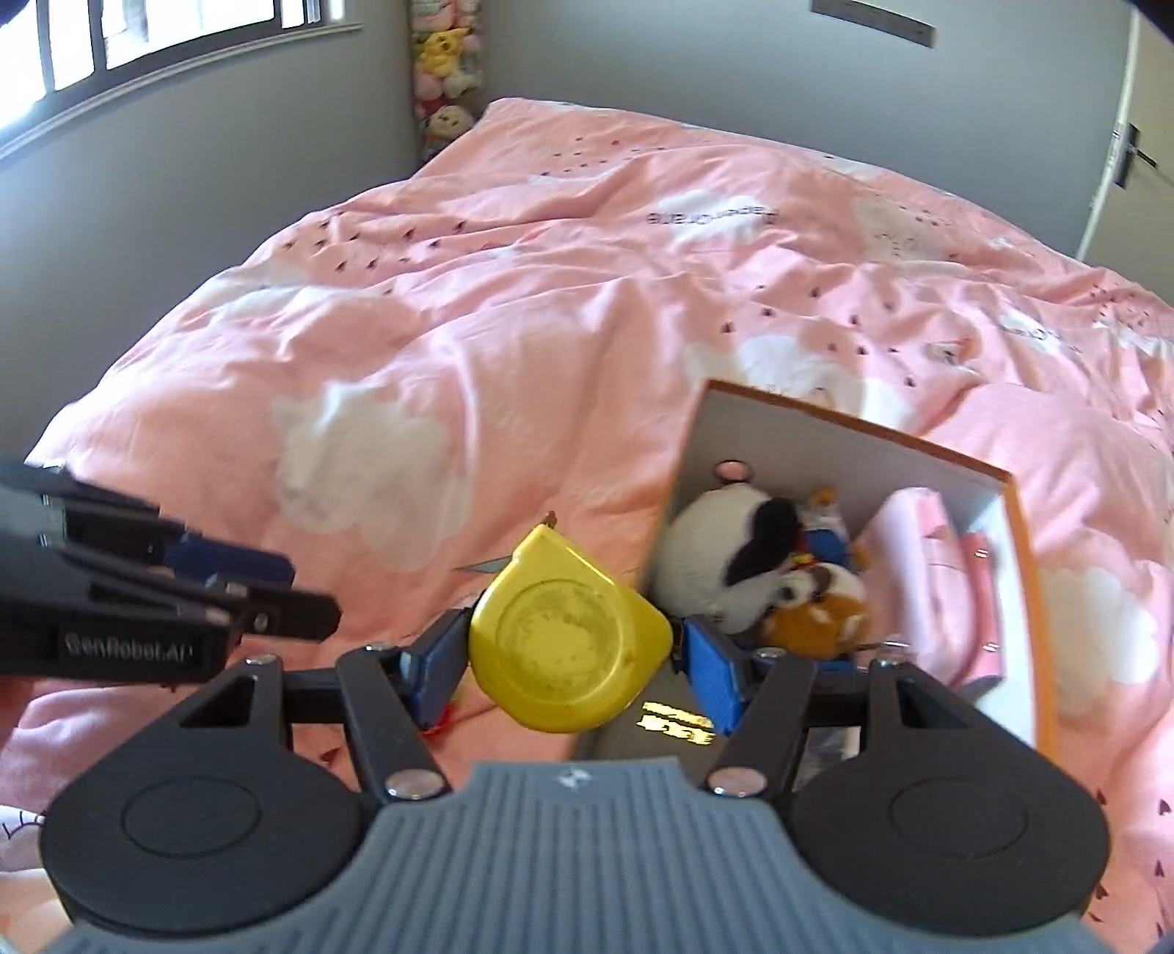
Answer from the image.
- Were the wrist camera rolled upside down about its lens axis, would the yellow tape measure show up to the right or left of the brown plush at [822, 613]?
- right
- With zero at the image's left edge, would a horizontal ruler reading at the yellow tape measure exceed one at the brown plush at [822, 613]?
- no
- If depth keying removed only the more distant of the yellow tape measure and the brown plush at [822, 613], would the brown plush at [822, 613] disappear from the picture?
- yes
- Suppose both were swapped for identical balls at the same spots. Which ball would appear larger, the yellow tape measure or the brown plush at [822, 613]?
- the yellow tape measure
